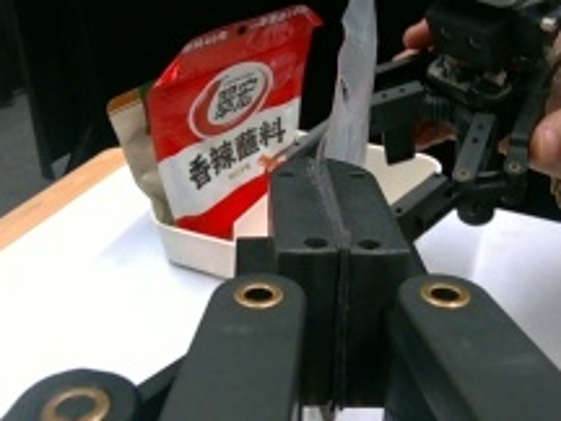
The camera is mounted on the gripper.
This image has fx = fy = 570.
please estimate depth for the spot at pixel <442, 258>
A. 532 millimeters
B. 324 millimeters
A
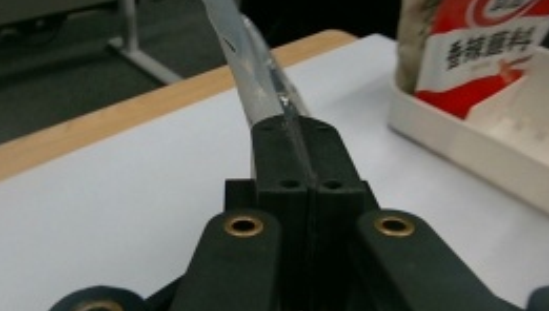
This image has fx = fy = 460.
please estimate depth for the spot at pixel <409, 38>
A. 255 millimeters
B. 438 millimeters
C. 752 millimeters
B
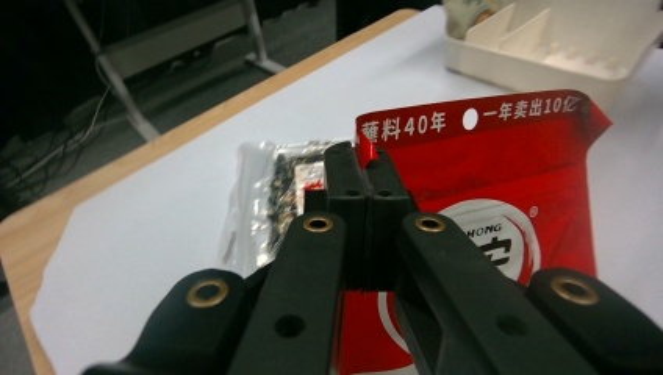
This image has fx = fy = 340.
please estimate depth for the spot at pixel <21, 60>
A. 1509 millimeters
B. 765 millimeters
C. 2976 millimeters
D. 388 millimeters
A
